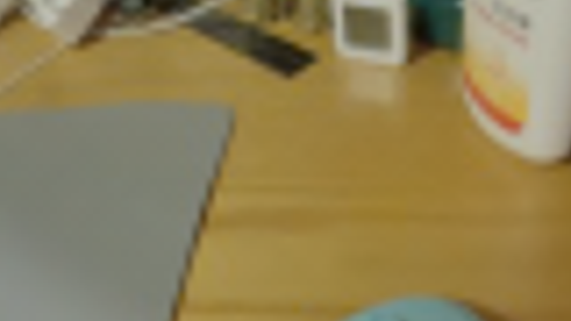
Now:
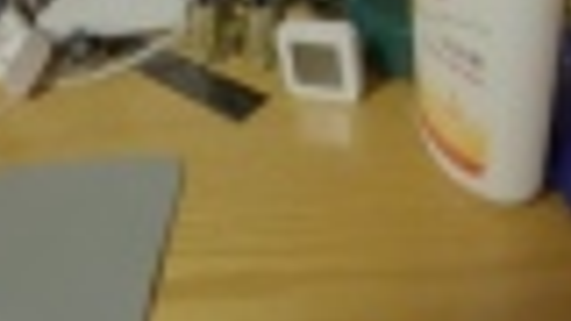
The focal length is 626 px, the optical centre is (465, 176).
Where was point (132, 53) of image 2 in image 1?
[183, 10]
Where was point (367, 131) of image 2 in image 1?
[411, 92]
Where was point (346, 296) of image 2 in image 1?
[387, 234]
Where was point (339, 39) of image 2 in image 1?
[390, 4]
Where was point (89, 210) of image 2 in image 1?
[138, 148]
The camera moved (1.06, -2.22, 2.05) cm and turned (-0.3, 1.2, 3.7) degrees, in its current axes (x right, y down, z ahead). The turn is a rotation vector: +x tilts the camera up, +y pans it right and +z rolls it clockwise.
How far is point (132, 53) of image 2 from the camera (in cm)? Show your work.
Match in image 1: (183, 10)
Lens distortion: too large to triangulate
Estimated depth ~ 37.1 cm
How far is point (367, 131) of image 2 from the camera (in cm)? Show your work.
Match in image 1: (411, 92)
Lens distortion: small
Without the rotation = (411, 92) rotated by (0.3, -1.2, -3.7) degrees = (392, 93)
Parallax in y = 93 - 131 = -38 px
Pixels from centre = 93 - 176 = -83 px
Depth = (focal length * move down - pixels from centre * move ahead) / parallax = (626 * (-2.22) - (-83) * 2.05) / (-38) = (-1389.72 - (-170.15)) / (-38) = -1219.57 / (-38) = 32.1 cm
